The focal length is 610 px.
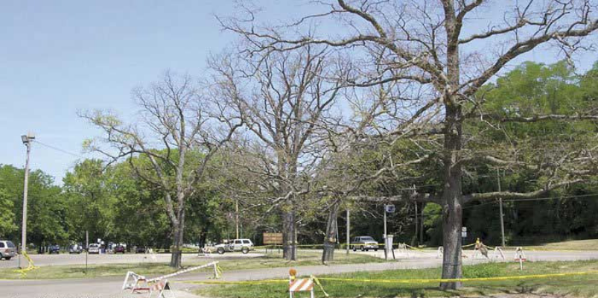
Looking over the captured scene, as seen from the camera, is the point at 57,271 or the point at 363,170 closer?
the point at 363,170

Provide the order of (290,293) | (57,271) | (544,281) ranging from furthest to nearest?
(57,271)
(544,281)
(290,293)

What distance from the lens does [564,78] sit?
45.1 metres

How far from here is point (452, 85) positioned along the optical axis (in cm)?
1480

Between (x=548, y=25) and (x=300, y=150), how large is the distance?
387 inches

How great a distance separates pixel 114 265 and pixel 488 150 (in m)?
28.1

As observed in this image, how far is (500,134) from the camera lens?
62.6 ft

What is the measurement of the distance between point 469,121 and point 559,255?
21.9 m

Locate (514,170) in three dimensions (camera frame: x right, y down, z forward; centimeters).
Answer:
(570, 56, 1611)

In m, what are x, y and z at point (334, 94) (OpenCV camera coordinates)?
(1.90, -2.93, 33.03)

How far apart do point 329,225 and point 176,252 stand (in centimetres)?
937

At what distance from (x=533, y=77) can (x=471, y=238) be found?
3434 centimetres

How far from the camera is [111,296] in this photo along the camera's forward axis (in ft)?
61.7

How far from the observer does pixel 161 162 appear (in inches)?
2633

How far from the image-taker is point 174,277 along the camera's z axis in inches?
1098

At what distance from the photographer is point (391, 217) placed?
77.4 metres

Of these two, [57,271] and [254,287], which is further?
[57,271]

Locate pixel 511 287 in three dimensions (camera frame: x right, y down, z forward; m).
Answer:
(5.92, 3.86, 16.98)

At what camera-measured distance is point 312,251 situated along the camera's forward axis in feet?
217

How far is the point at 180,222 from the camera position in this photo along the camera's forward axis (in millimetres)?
33250

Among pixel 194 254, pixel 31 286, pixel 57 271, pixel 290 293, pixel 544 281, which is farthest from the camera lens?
pixel 194 254

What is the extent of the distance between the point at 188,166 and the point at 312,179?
3040 centimetres

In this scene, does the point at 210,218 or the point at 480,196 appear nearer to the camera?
the point at 480,196
